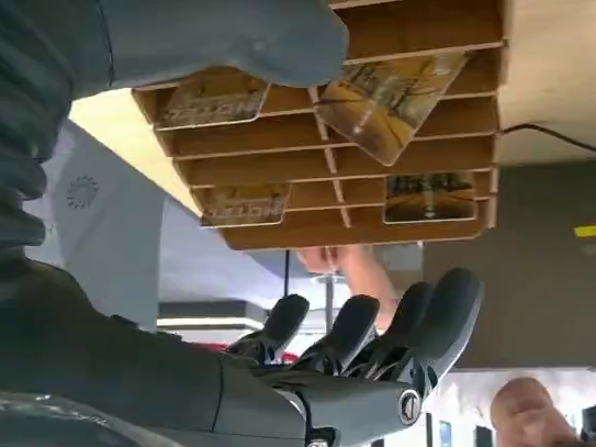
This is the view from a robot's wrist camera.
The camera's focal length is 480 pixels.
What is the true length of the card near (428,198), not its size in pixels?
5.3cm
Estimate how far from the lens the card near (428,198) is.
28.5cm
